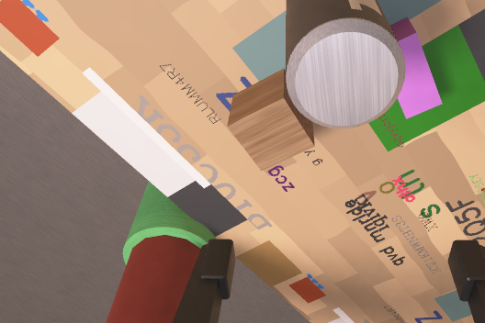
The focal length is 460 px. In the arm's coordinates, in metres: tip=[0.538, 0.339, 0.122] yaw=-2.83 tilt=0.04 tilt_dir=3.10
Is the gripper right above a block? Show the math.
Block: at (416, 74)
Spot straight below the gripper: (322, 104)
Offset right in the image ≈ 0.072 m
Offset up in the image ≈ -0.038 m, ignoring height (the point only appears above the landing spot because of the viewpoint)
Image right, in the arm's axes = (cos(yaw), sin(yaw)) = (cos(-2.83), sin(-2.83)) = (-0.952, -0.307)
Image up, in the arm's axes = (-sin(yaw), cos(yaw)) = (0.307, -0.952)
Move = offset right * image right + offset up * image up = 0.072 * (-0.952, -0.307) + (-0.038) * (0.307, -0.952) = (-0.080, 0.014) m
New position = tip + move = (0.538, 0.339) + (-0.080, 0.014) = (0.458, 0.353) m
Length of the move = sqrt((-0.080)^2 + 0.014^2) = 0.081 m
Lined up (within 0.02 m)? 0.081 >= 0.02, so no
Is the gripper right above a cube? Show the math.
Cube: at (269, 122)
Spot straight below the gripper: (322, 104)
Offset right in the image ≈ -0.030 m
Offset up in the image ≈ -0.063 m
Image right, in the arm's axes = (cos(yaw), sin(yaw)) = (cos(-2.83), sin(-2.83)) = (-0.952, -0.307)
Image up, in the arm's axes = (-sin(yaw), cos(yaw)) = (0.307, -0.952)
Move = offset right * image right + offset up * image up = -0.030 * (-0.952, -0.307) + (-0.063) * (0.307, -0.952) = (0.009, 0.069) m
New position = tip + move = (0.538, 0.339) + (0.009, 0.069) = (0.547, 0.408) m
Length of the move = sqrt(0.009^2 + 0.069^2) = 0.070 m
Lined up (within 0.02 m)? 0.070 >= 0.02, so no
